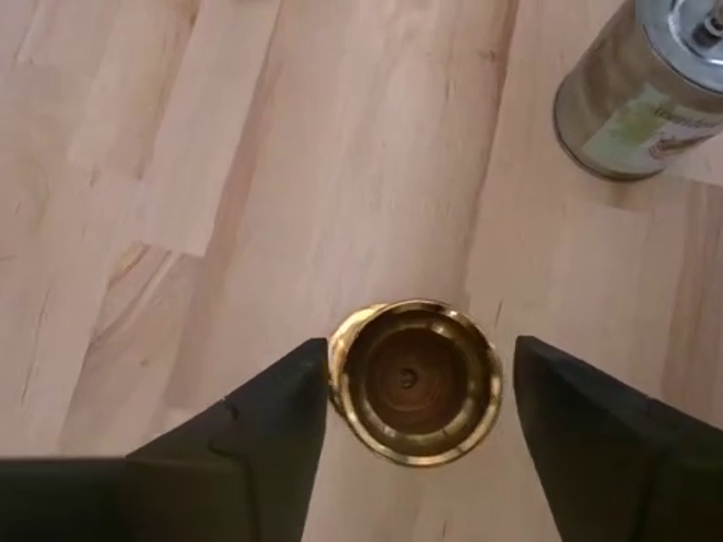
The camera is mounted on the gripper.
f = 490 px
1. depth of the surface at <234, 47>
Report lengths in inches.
It's 11.4 inches away.
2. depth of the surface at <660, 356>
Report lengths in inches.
It's 9.9 inches away.
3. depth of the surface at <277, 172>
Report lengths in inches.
It's 10.8 inches away.
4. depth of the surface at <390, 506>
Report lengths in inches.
It's 9.5 inches away.
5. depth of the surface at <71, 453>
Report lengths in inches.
It's 9.8 inches away.
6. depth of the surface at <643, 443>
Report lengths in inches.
It's 2.5 inches away.
